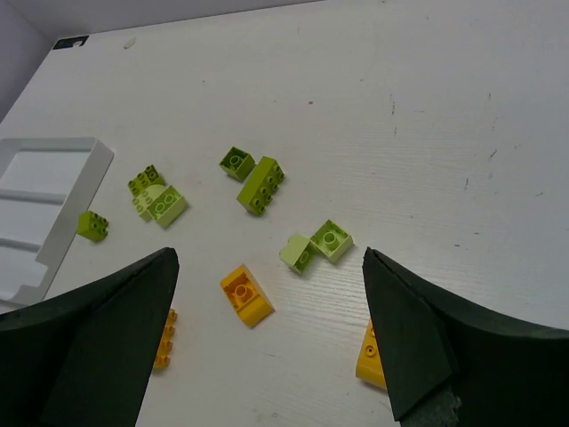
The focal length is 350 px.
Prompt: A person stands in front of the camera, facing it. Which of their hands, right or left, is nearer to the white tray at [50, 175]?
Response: right

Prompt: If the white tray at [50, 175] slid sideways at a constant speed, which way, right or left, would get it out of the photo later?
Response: right

